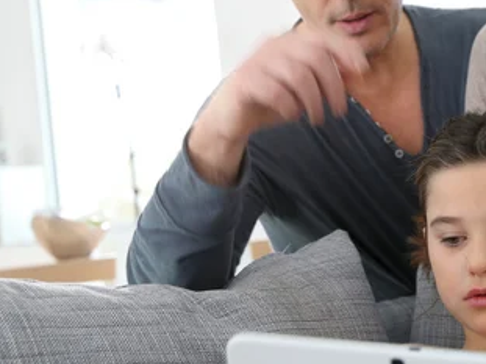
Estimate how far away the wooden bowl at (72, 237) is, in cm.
379.9
